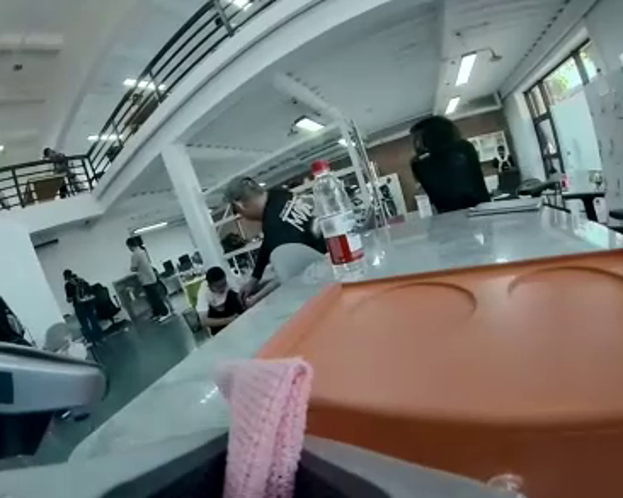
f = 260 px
Which has the lower depth value, pixel (33, 323) or the cloth at (259, 488)?
The cloth at (259, 488).
What's the camera's distance to pixel (363, 288)?
22 centimetres.
pixel (472, 192) further than 70 centimetres from cam
Write 1 for yes and 0 for no.
1
Depth check: is pixel (155, 89) in front of pixel (77, 475) from the camera's point of view? Write 1 for yes and 0 for no.
0
Tell me the distance between the camera and pixel (271, 124).
422 centimetres.
How far is the cloth at (259, 488) away from pixel (33, 323)?
338 centimetres.
Work out how far pixel (293, 148) is from the camera's viewpoint.
274 centimetres.
How far apart, point to point, are pixel (77, 475) and pixel (271, 124)?
474 centimetres.
